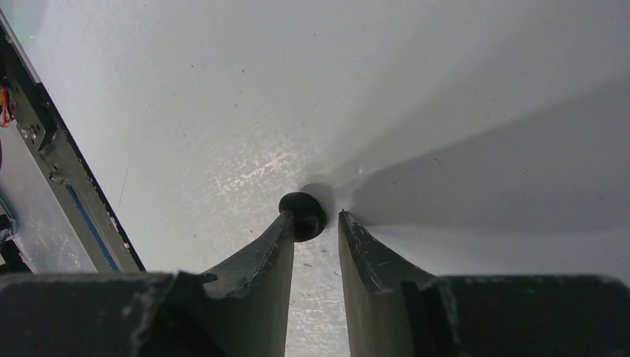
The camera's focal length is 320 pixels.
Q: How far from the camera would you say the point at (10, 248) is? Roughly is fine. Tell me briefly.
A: The distance from the camera to the point at (10, 248) is 71 centimeters.
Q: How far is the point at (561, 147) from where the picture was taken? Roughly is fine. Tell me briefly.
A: The point at (561, 147) appears at a camera distance of 10 centimeters.
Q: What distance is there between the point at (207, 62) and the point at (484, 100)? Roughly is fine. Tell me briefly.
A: A string stretched from the point at (207, 62) to the point at (484, 100) would measure 13 centimeters.
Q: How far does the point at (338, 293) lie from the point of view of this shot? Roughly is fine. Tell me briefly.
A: Seen from the camera, the point at (338, 293) lies at a depth of 17 centimeters.
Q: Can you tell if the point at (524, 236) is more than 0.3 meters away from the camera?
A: no
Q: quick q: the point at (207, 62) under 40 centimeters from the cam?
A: yes
